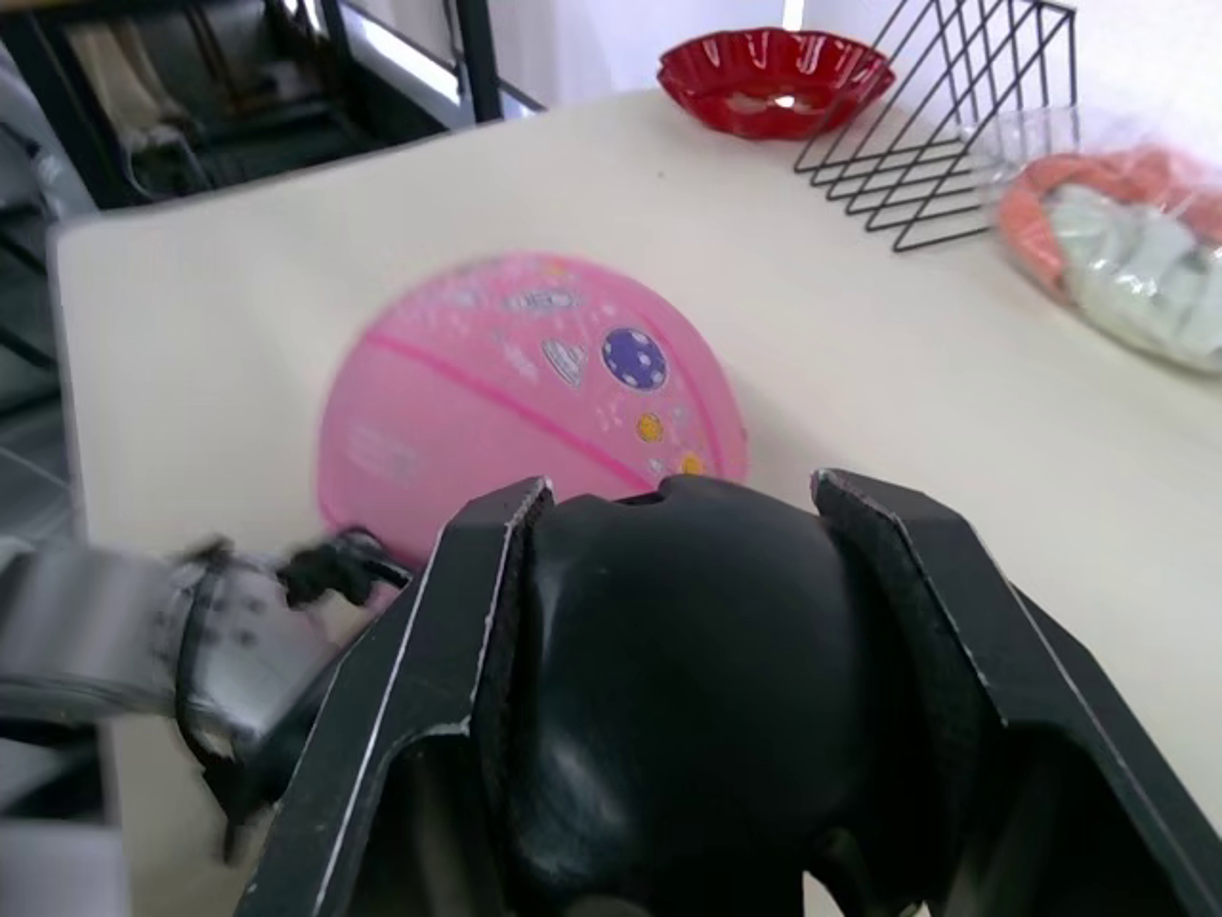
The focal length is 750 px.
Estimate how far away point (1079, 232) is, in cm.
50.8
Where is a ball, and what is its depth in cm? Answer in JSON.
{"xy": [527, 363], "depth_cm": 26.1}
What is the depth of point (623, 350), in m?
0.27
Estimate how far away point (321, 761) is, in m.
0.06
